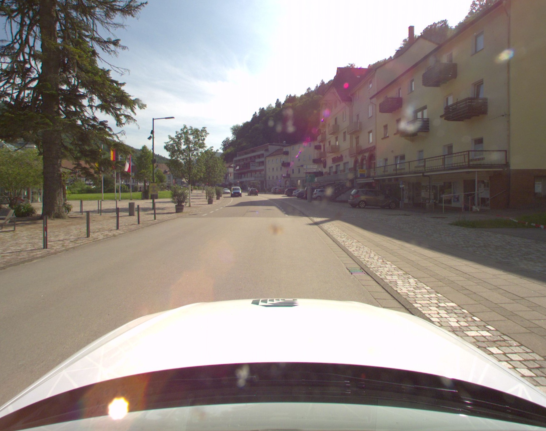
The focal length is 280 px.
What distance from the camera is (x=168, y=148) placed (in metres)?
23.4

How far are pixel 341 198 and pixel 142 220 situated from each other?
23.9m

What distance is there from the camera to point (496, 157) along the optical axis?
16992mm

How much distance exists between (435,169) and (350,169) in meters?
19.0

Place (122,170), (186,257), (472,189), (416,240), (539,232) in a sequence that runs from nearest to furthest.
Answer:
(186,257) → (416,240) → (539,232) → (122,170) → (472,189)

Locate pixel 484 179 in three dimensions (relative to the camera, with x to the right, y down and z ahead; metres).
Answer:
(13.52, -2.30, 17.89)

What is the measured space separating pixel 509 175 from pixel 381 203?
27.4 ft

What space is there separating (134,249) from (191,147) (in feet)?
58.3

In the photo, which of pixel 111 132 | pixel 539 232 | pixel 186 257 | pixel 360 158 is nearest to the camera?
pixel 186 257

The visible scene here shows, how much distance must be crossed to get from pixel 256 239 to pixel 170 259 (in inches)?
127

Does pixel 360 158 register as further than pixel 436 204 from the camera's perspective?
Yes

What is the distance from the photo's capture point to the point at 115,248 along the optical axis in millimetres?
7766

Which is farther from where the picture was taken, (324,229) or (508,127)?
(508,127)

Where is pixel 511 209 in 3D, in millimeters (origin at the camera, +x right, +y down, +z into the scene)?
(13096, -340, 15536)

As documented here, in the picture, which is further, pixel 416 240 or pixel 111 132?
pixel 111 132

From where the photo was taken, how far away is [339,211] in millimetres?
19599

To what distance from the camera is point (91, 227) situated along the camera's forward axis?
466 inches

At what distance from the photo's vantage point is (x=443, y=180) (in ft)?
71.4

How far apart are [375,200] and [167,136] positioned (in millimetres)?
18373

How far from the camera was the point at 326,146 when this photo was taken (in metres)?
53.0

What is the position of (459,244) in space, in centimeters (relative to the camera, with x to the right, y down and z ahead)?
(497, 74, 762)

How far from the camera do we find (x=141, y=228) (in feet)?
38.9

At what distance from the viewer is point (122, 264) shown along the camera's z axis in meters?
6.07
